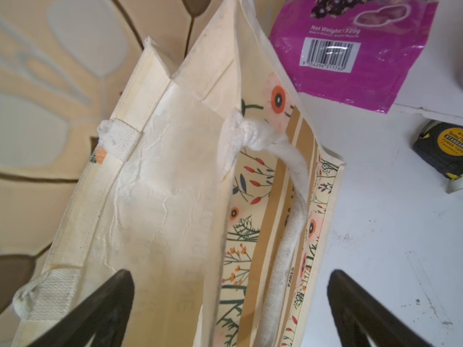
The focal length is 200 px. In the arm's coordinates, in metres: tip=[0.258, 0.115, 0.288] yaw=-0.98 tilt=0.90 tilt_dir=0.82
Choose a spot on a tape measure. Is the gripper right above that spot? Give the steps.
Tape measure: pixel (453, 147)
Where the gripper would land: (262, 270)
Gap right in the image ≈ 0.276 m
Gap up in the image ≈ 0.148 m
Image right, in the arm's axes = (cos(yaw), sin(yaw)) = (cos(-0.98), sin(-0.98)) = (0.557, -0.830)
Image up, in the arm's axes = (-sin(yaw), cos(yaw)) = (0.830, 0.557)
Move = gap right * image right + gap up * image up = 0.276 * (0.557, -0.830) + 0.148 * (0.830, 0.557) = (0.277, -0.147) m
New position = tip + move = (0.258, 0.115) + (0.277, -0.147) = (0.535, -0.032) m
Distance to move = sqrt(0.277^2 + (-0.147)^2) = 0.314 m
Lined up (within 0.02 m)? 0.314 >= 0.02, so no
